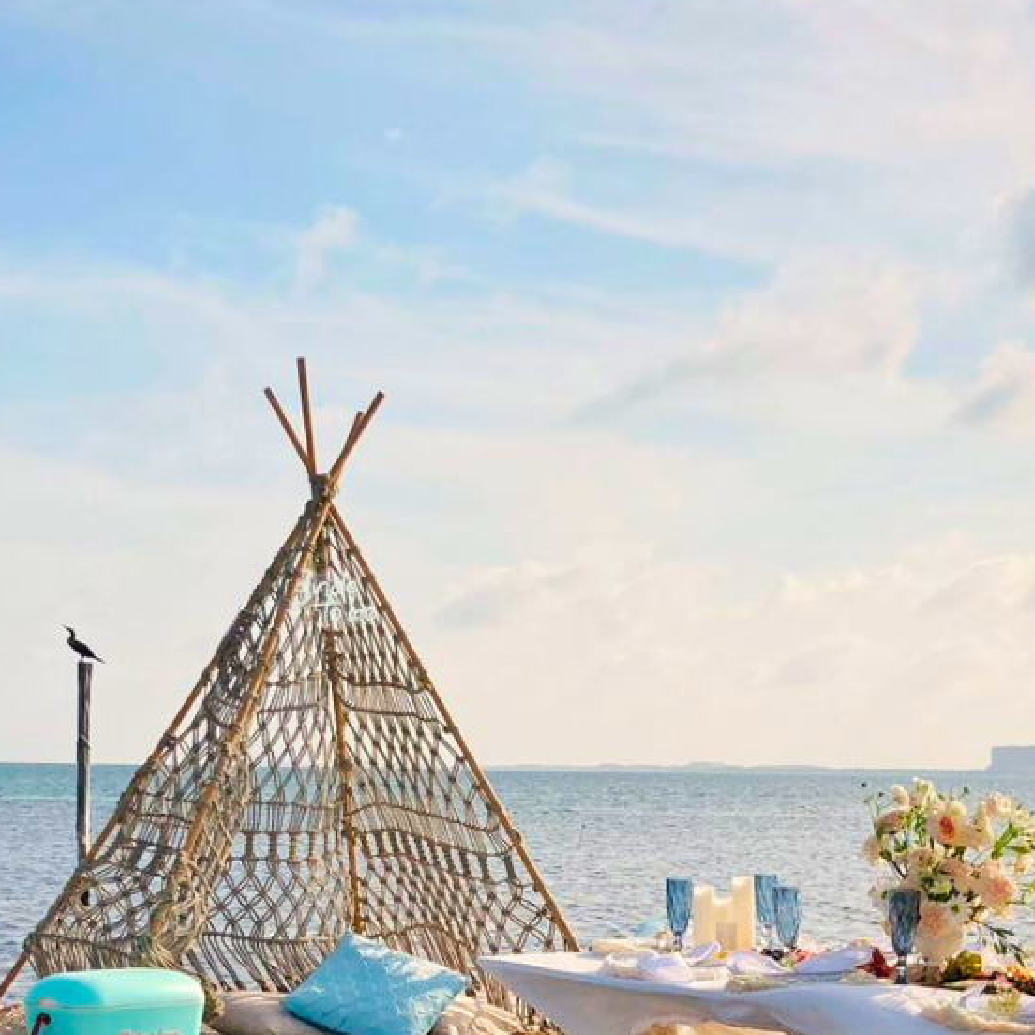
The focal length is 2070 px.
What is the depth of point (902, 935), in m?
4.887
